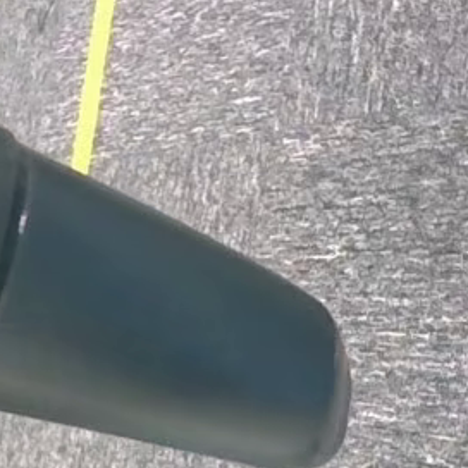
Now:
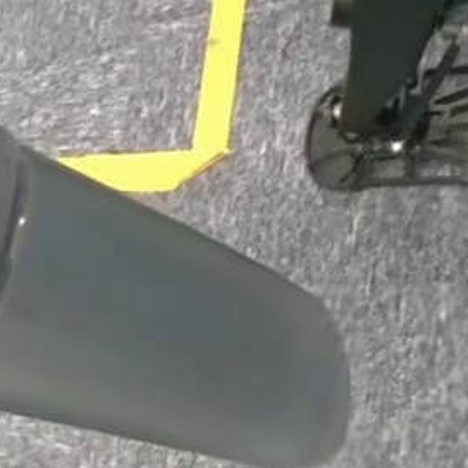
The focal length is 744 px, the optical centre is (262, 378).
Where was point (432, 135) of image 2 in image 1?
out of view
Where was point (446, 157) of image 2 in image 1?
out of view
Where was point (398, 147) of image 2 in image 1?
out of view
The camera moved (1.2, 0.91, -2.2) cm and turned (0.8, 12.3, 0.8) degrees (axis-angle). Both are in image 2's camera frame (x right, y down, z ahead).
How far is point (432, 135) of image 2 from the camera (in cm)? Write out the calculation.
Match in image 1: out of view, so can't triangulate
Estimated depth ~ 29.7 cm
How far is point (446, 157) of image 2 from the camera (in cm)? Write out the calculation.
Match in image 1: out of view, so can't triangulate
Estimated depth ~ 29.3 cm
